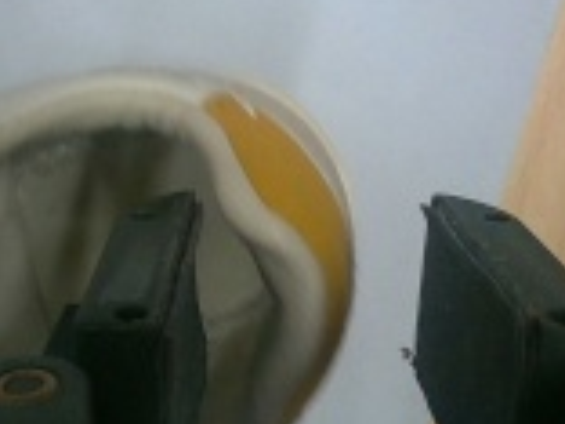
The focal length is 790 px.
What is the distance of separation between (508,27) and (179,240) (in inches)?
4.18

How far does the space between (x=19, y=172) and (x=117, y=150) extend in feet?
0.061

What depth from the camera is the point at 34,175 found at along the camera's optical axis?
147 millimetres

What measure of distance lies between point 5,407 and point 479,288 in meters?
0.051

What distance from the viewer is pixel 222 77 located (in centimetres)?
16.1

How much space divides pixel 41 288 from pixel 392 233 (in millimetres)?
75

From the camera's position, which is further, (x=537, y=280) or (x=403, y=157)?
(x=403, y=157)

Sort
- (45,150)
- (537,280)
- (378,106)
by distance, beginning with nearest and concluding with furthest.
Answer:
(537,280), (45,150), (378,106)

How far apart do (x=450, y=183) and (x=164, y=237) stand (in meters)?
0.095

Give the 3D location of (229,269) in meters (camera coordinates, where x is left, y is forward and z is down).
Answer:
(0.010, 0.146, 0.011)

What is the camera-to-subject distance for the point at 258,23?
0.160m

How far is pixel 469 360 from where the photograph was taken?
89 mm

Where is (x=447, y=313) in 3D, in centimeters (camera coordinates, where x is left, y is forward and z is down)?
(-2.0, 9.6, 1.2)

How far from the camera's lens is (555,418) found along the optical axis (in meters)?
0.076

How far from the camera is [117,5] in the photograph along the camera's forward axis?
0.507 ft

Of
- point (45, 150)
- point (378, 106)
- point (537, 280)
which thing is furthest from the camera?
point (378, 106)

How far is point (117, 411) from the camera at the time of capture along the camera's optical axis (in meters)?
0.075

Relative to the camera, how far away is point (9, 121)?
13.1cm

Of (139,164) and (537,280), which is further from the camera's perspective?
(139,164)

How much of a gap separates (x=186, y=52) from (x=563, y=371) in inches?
4.18

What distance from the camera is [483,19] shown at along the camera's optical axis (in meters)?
0.169

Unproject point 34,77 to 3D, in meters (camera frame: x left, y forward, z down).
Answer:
(0.049, 0.154, -0.026)
